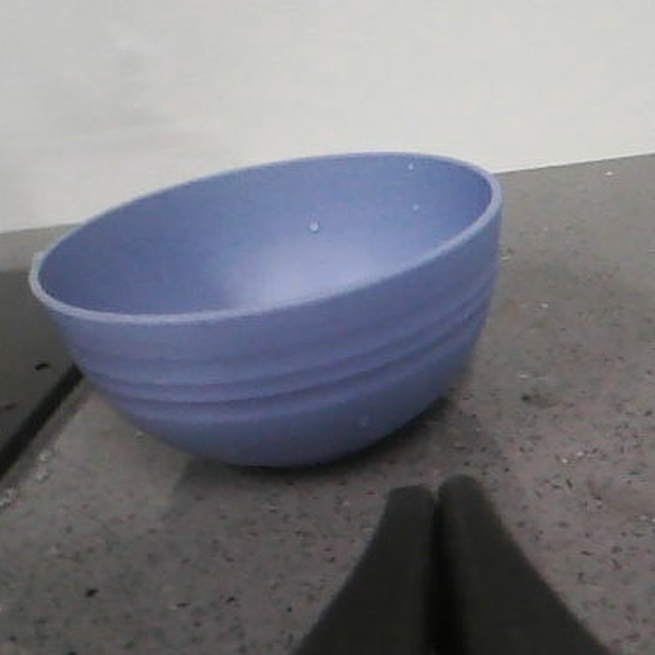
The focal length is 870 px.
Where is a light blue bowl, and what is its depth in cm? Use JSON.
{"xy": [277, 311], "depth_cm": 21.4}
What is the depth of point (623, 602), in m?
0.210
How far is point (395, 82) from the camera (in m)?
0.555
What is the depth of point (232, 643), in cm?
21.6
